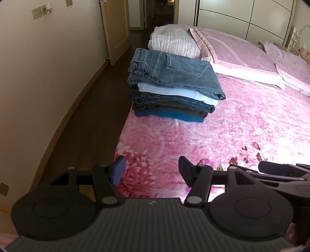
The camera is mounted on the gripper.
Estimate the camera's range to the pink floral blanket at (232, 126).
a) 0.358 m
b) 0.570 m
b)

Estimate the camera's range to the spot at (101, 85).
a) 4.726 m
b) 3.291 m
c) 2.292 m
d) 1.596 m
d)

Guess how far the spot at (87, 158) is from the lens.
a) 1.054 m
b) 1.884 m
a)

In terms of distance from the camera, does the dark wood floor at (87, 116) exceed the open door at (116, 29)?
a) Yes
b) No
b)

